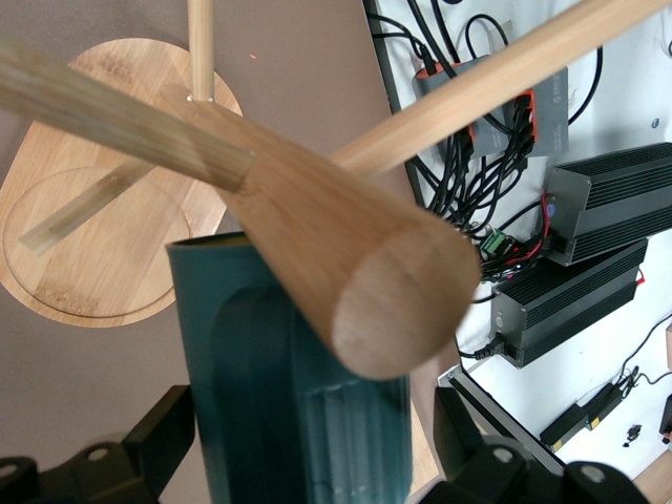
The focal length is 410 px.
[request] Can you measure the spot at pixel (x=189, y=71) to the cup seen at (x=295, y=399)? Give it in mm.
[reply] 261 millimetres
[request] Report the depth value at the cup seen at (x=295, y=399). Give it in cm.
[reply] Looks like 8.7 centimetres.
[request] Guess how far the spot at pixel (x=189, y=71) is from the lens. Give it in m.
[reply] Maybe 0.275 metres.
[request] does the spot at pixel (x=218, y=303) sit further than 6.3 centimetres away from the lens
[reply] Yes
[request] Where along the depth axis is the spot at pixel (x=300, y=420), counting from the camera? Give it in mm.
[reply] I'd estimate 88 millimetres.
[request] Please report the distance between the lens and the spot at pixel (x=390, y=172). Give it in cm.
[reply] 39.4 centimetres, roughly.
